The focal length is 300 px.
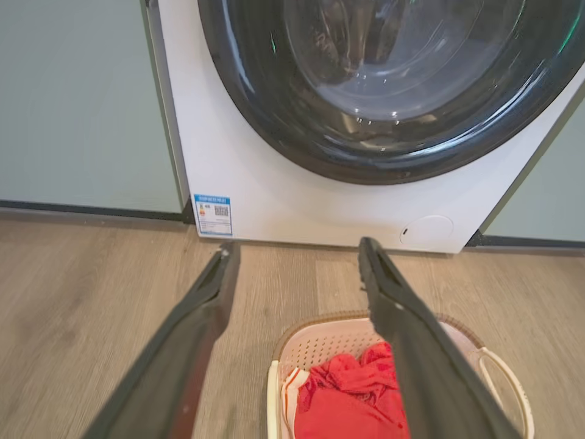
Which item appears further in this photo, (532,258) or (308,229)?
(532,258)

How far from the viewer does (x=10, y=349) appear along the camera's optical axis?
0.494 meters

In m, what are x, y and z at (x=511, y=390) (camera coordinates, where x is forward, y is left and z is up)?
(0.347, -0.267, -0.210)

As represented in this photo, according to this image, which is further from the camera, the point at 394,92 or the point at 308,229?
the point at 308,229

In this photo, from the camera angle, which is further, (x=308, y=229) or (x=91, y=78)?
(x=308, y=229)

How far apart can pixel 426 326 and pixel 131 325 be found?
0.593 metres

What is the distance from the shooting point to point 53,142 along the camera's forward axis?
507 millimetres

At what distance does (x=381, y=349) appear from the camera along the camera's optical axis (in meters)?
0.455

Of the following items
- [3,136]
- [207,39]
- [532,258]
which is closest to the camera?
[207,39]

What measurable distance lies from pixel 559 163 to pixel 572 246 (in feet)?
1.089

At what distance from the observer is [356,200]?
1.865 feet

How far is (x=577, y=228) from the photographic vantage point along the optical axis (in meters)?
0.657

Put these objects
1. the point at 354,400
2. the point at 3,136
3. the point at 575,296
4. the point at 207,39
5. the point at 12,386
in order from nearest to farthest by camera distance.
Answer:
1. the point at 207,39
2. the point at 354,400
3. the point at 12,386
4. the point at 3,136
5. the point at 575,296

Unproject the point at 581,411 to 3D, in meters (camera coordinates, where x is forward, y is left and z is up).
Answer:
(0.483, -0.511, -0.343)

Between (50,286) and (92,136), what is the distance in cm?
31.1

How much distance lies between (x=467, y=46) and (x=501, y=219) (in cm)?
40.6

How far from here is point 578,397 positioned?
19.66 inches

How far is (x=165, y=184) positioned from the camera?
571 millimetres

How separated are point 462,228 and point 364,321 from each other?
36.3cm

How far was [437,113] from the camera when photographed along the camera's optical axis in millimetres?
432

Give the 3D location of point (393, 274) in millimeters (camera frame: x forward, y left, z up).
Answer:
(79, -27, -15)

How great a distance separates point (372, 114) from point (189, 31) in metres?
0.274

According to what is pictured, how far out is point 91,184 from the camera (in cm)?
57.3
